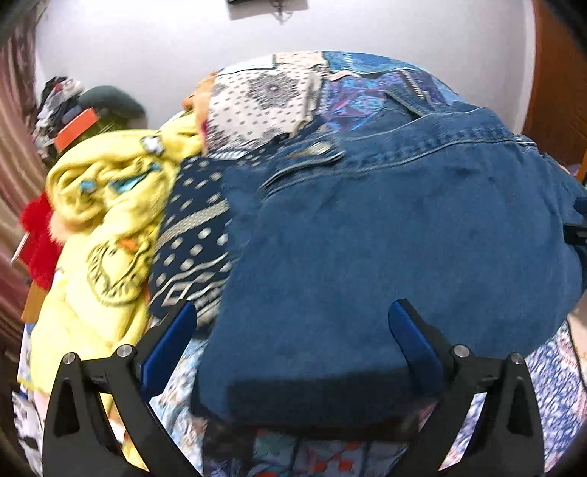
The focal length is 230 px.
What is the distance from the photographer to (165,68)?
88.2cm

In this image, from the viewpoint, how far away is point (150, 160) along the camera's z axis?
235mm

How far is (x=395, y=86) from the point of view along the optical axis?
335 mm

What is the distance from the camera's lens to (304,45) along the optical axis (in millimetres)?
913

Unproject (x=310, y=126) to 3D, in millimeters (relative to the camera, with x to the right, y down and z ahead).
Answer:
(24, -151, 287)

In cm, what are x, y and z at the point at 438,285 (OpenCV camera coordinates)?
(7.8, 2.5, 10.6)

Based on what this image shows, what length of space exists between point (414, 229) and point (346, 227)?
4.3 centimetres

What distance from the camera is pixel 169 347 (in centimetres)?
7.3

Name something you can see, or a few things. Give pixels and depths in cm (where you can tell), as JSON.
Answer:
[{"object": "white wall", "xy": [367, 26]}, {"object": "yellow garment", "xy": [102, 219]}, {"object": "patterned bedspread", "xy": [352, 87], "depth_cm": 37.7}, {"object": "blue denim garment", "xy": [398, 234], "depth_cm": 12.8}]

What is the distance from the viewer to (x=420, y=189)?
0.137 metres

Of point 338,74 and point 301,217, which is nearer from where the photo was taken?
point 301,217

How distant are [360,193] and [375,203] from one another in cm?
1.2

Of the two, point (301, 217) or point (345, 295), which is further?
point (301, 217)

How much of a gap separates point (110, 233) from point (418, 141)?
305 mm

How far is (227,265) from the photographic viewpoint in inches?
6.38

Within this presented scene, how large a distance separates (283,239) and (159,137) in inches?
10.77

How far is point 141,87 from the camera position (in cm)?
92.0

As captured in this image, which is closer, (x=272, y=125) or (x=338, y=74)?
(x=272, y=125)
